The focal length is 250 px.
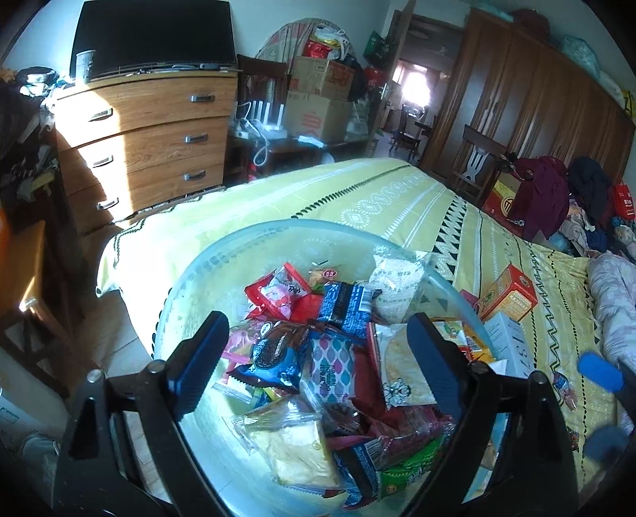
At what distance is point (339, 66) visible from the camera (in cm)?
123.7

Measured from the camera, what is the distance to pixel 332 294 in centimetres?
23.0

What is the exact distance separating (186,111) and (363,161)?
0.748m

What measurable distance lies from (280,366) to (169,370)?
10.9 cm

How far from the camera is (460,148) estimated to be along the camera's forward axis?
158.7 cm

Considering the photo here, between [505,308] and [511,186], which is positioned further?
[511,186]

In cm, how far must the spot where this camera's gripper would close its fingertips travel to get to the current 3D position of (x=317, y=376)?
7.2

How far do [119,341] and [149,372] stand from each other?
34.47 inches

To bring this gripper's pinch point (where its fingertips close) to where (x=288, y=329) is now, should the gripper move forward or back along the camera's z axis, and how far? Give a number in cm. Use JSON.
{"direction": "forward", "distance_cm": 6.5}

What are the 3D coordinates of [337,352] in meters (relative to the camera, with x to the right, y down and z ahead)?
(0.019, 0.082, 0.187)

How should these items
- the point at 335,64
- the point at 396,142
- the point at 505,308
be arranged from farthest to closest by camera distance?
the point at 396,142 → the point at 335,64 → the point at 505,308

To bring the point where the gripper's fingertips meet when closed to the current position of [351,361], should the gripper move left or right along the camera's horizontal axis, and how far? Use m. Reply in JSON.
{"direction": "right", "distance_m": 0.030}

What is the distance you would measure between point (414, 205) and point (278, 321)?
0.697 meters

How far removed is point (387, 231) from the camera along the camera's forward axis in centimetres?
57.0

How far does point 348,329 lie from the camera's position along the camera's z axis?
20.2cm

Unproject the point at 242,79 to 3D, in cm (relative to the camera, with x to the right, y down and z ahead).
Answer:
(-41.7, -100.8, 111.6)

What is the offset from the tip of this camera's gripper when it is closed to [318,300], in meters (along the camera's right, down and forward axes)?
(0.005, 0.014, 0.113)

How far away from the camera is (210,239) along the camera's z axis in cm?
37.0

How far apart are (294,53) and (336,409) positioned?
6.131 ft

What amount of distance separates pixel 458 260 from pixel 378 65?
2331mm

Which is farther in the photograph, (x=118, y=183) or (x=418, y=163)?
(x=418, y=163)

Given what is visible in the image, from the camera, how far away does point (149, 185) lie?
0.787 meters

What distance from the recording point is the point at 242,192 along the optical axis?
1.700 ft

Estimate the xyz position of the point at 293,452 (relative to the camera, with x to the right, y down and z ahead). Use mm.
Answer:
(-15, 142, 130)

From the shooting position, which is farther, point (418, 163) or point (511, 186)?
point (418, 163)

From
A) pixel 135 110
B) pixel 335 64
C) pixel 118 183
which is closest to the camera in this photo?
pixel 135 110

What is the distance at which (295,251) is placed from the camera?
0.296m
